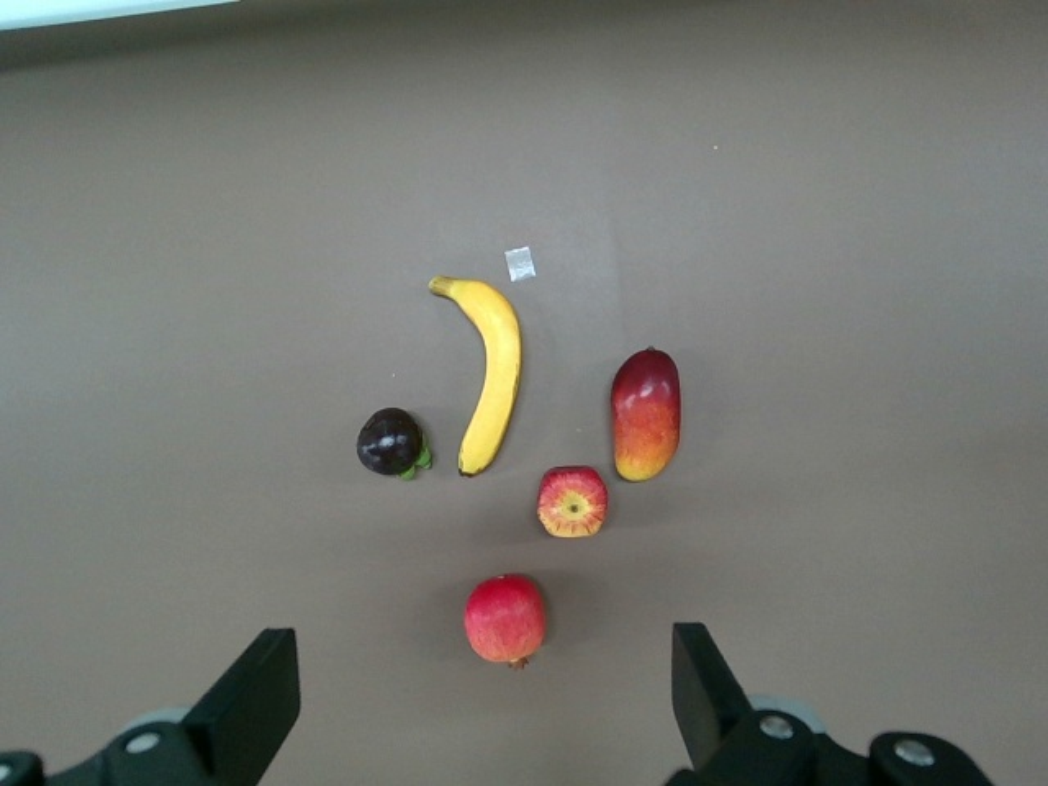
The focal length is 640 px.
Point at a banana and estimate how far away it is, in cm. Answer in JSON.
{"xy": [478, 298], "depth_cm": 58.8}
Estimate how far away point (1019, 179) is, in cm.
59.4
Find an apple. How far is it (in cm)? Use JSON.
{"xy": [573, 492], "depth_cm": 56.5}
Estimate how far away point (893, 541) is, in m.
0.617
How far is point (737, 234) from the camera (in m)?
0.604
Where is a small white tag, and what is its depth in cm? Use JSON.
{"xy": [518, 261], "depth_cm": 61.1}
